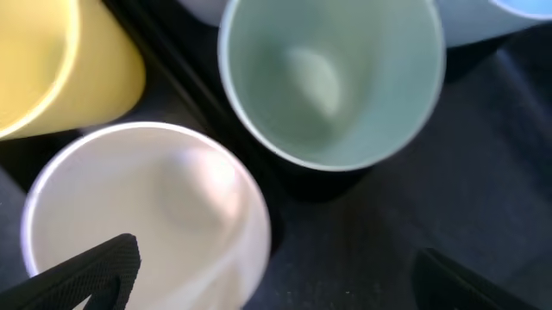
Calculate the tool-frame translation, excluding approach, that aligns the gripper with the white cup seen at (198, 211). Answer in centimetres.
left 4.7 / down 3.4

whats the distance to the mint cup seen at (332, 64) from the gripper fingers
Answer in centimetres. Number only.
11.1

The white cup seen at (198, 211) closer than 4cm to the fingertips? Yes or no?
No.

